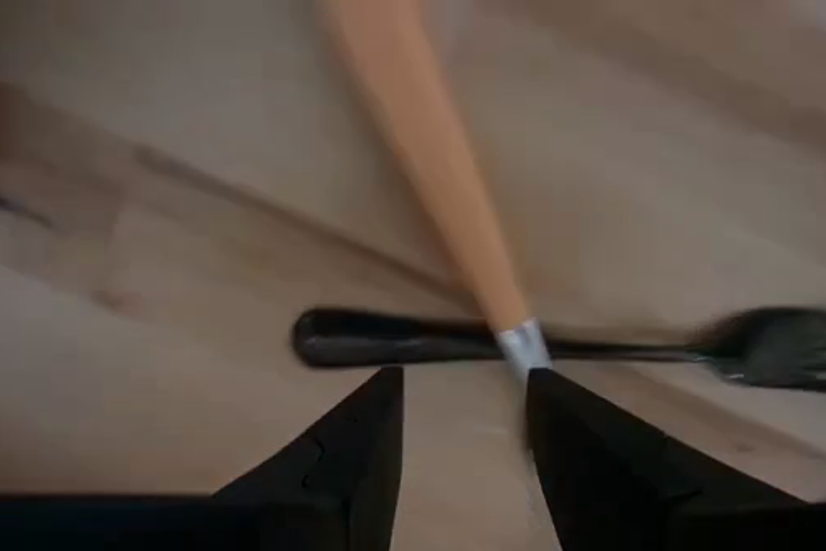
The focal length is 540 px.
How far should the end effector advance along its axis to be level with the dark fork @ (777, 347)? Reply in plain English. The along-axis distance from the fingertips to the dark fork @ (777, 347) works out to 38 millimetres.
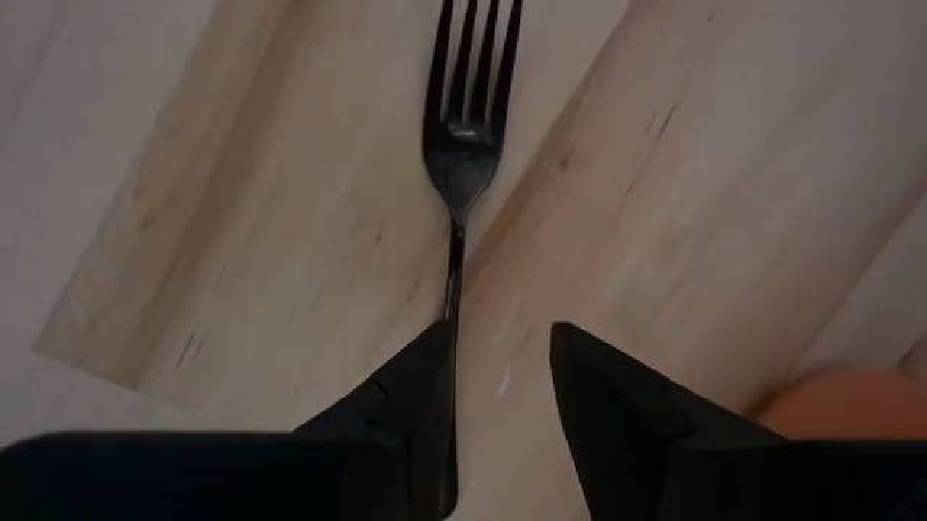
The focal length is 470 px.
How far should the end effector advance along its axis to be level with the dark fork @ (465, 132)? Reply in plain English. The along-axis distance from the fingertips to the dark fork @ (465, 132) works out to 45 millimetres.
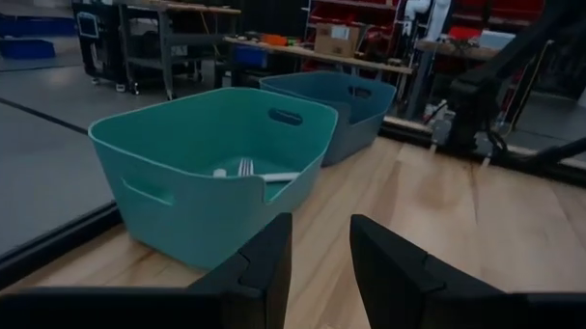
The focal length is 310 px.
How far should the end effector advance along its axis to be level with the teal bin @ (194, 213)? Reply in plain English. The along-axis distance from the fingertips to the teal bin @ (194, 213) works out to 134 millimetres.
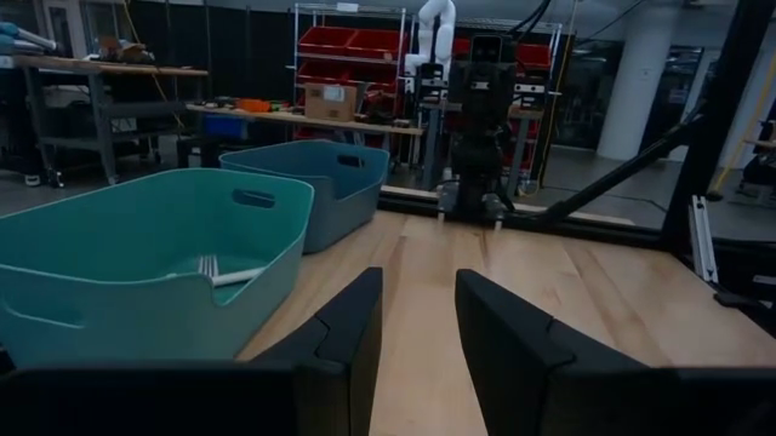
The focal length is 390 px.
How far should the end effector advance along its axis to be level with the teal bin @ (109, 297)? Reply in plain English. The along-axis distance from the fingertips to the teal bin @ (109, 297) works out to 106 millimetres.
